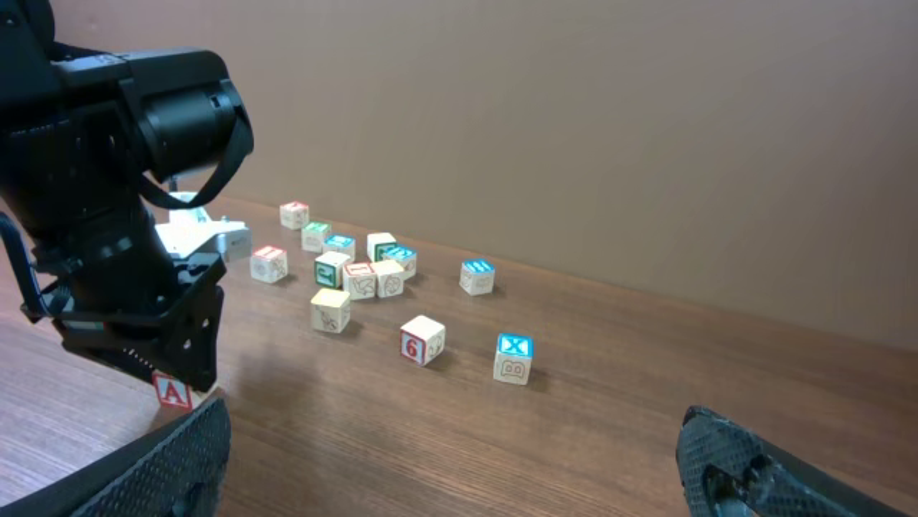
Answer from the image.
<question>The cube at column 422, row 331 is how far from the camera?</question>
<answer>41.3 cm</answer>
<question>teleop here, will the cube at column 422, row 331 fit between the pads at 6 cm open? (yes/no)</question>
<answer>yes</answer>
